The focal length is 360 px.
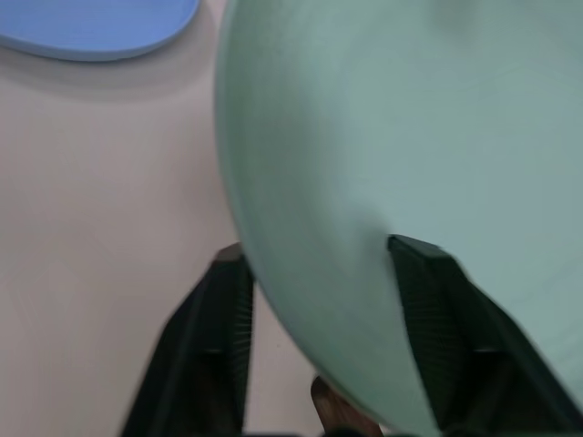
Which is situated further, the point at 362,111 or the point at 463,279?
the point at 362,111

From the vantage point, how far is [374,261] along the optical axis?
0.106 m

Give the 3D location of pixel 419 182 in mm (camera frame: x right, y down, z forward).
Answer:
(43, -12, 118)

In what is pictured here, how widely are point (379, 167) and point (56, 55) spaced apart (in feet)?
0.637

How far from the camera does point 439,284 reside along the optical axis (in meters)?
0.073

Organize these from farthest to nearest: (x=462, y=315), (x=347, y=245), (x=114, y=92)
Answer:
(x=114, y=92) > (x=347, y=245) > (x=462, y=315)

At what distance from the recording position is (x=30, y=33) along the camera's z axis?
0.631 ft

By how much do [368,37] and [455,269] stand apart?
0.077m

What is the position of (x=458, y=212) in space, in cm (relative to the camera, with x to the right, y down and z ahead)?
(5.8, -0.2, 12.1)

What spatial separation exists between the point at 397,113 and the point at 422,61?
0.020 meters

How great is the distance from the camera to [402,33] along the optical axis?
0.115 metres

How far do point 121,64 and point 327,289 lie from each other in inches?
8.10

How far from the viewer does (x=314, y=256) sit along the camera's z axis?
96mm

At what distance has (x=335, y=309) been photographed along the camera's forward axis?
93mm

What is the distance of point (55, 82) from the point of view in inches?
7.80

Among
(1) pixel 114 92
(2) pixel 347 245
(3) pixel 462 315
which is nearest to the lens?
(3) pixel 462 315

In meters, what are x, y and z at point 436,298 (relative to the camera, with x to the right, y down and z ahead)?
(0.030, 0.016, 0.072)

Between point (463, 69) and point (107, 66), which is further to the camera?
point (107, 66)

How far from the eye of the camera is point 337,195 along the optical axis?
0.106 metres

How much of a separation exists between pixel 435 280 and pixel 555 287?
0.295ft

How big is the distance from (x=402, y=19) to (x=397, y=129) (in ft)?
0.115

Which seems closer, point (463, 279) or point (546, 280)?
point (463, 279)

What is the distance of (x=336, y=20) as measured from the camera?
10.7 cm
